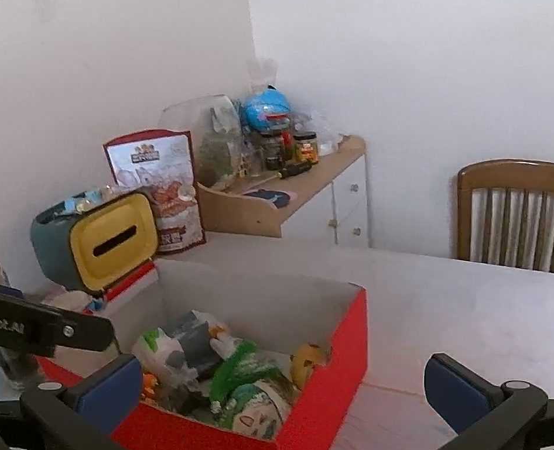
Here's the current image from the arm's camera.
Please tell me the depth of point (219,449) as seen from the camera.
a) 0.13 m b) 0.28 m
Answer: b
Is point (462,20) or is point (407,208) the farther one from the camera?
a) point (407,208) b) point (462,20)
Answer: a
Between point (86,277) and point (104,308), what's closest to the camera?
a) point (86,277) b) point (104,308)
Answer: b
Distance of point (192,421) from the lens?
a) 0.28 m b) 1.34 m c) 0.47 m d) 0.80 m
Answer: a
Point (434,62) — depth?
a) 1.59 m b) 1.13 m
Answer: b
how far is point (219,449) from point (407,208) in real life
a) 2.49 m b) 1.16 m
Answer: b
